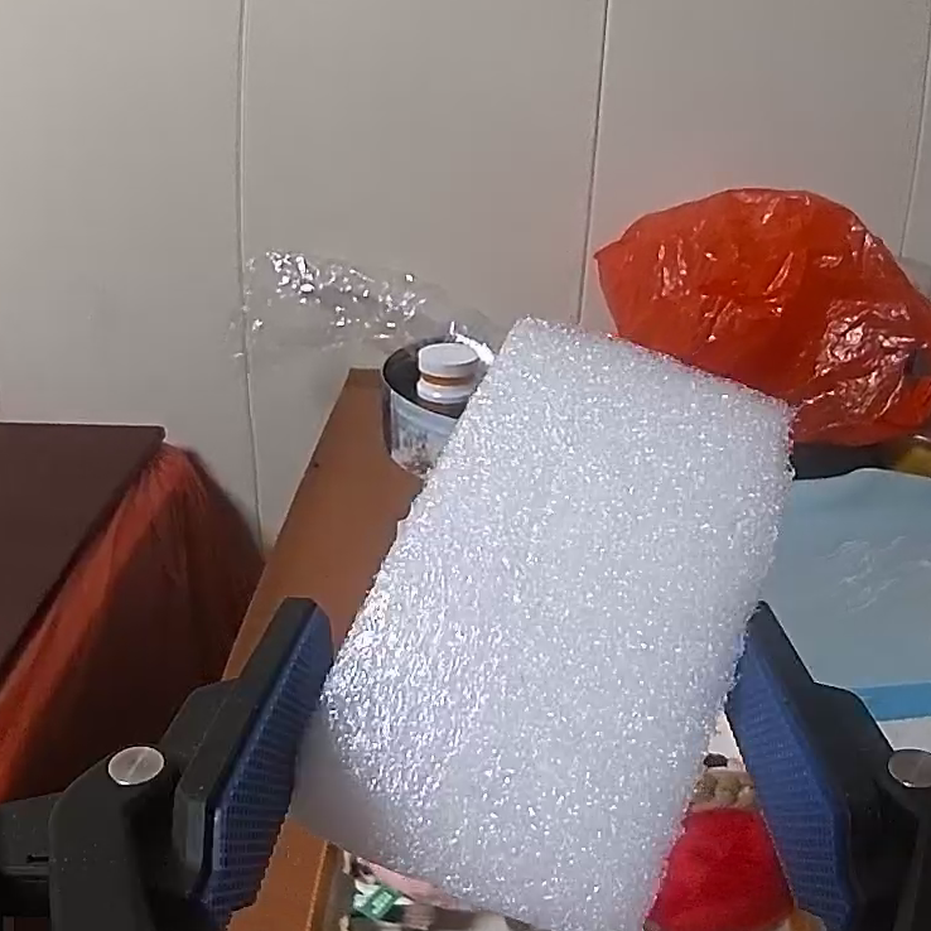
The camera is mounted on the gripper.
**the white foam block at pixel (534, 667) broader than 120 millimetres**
No

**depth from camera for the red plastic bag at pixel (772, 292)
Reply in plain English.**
About 636 millimetres.

